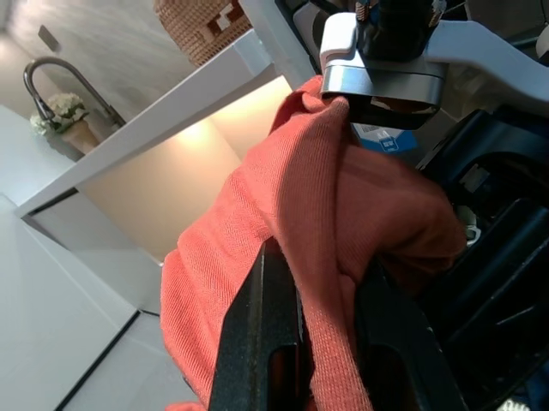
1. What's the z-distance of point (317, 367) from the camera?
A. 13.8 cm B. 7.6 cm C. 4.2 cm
B. 7.6 cm
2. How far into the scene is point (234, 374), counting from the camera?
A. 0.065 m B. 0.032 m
A. 0.065 m
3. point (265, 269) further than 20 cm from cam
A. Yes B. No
B. No
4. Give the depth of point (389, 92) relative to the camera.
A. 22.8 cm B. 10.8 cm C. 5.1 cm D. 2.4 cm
B. 10.8 cm
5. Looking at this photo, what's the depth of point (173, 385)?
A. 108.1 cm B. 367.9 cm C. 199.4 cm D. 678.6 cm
A. 108.1 cm
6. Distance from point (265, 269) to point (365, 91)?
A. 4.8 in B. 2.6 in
B. 2.6 in
